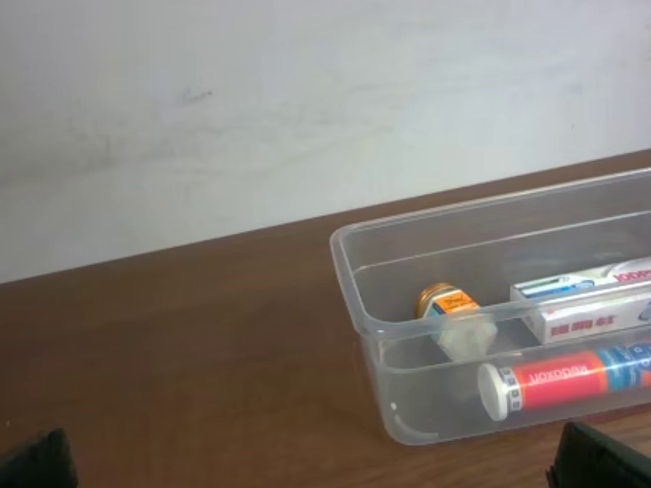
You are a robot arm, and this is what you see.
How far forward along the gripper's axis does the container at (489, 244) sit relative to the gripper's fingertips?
27.2 cm more.
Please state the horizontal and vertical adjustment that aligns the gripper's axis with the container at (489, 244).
You'd move 12.6 cm to the right and 6.9 cm down.
